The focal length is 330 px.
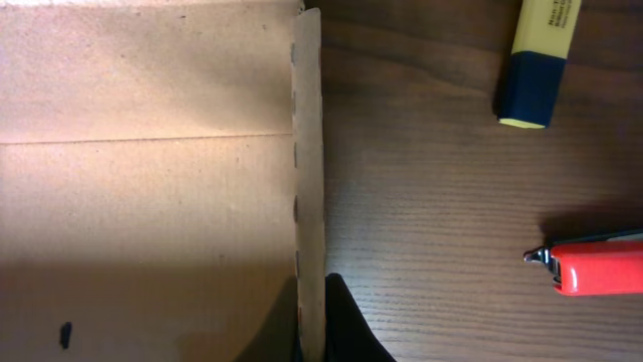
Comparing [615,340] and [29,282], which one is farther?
[615,340]

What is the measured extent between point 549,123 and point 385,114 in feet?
0.262

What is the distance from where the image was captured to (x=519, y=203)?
180 millimetres

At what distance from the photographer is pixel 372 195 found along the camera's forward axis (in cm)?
17.9

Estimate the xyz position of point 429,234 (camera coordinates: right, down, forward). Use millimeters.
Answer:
(62, 31, 182)

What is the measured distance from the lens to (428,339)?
0.188m

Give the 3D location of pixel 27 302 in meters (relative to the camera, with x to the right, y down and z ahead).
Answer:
(-0.150, 0.063, 0.167)

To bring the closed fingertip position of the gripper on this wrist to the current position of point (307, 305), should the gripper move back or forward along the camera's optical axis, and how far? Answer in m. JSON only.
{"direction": "back", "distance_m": 0.024}

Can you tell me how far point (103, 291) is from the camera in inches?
6.50

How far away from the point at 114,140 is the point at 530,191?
22.7 centimetres

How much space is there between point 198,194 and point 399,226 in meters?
0.109

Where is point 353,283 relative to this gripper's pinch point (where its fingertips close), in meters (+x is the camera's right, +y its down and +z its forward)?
(0.020, 0.024, 0.089)

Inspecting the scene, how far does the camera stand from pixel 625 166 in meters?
0.178

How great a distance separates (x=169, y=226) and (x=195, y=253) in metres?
0.020

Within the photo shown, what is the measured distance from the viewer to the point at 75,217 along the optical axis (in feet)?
0.553

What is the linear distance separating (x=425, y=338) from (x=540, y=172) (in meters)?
0.114

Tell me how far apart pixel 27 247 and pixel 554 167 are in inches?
11.24

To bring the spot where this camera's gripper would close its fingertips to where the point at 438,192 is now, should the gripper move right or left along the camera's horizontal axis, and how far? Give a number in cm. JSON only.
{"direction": "right", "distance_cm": 6.6}

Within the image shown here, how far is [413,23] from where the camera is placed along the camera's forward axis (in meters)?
0.170

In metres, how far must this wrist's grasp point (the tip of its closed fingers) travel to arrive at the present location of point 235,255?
0.081

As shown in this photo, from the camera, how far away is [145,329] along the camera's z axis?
6.39 inches

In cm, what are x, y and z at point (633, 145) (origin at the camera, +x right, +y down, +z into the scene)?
(17.3, -1.9, 17.7)

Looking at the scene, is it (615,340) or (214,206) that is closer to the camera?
(214,206)

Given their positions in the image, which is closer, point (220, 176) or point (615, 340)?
point (220, 176)

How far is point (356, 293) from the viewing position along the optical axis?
0.185m
